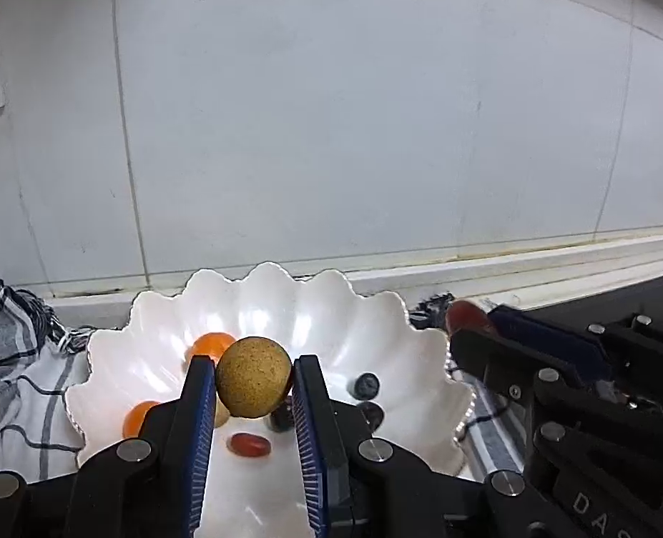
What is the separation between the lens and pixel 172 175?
35.7cm

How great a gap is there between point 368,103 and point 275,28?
10.6 centimetres

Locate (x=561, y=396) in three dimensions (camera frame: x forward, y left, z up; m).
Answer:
(0.111, -0.068, -0.036)

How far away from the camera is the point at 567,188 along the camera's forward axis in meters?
0.496

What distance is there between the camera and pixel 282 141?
1.213ft

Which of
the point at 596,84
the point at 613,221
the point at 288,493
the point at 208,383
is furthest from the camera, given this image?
the point at 613,221

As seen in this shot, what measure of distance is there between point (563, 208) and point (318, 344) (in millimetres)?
365

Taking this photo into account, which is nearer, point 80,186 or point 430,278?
point 80,186

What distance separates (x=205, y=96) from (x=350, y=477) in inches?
12.88

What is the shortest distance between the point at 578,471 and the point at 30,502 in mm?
115

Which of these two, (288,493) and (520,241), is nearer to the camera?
(288,493)

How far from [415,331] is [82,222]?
0.311 metres

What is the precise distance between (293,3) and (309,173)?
0.154 metres

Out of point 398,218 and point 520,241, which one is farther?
point 520,241

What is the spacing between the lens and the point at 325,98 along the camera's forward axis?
14.17 inches

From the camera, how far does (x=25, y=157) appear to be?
11.93 inches

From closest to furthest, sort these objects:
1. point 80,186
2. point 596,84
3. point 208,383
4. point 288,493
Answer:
1. point 208,383
2. point 288,493
3. point 80,186
4. point 596,84

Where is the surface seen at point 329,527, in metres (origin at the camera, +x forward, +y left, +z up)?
(0.069, -0.001, -0.046)

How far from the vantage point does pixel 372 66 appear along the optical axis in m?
0.355

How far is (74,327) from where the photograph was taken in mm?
382

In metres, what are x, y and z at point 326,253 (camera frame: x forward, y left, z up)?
(0.444, 0.005, 0.016)

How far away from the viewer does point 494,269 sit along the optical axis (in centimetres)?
50.5

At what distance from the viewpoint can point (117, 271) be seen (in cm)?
38.8
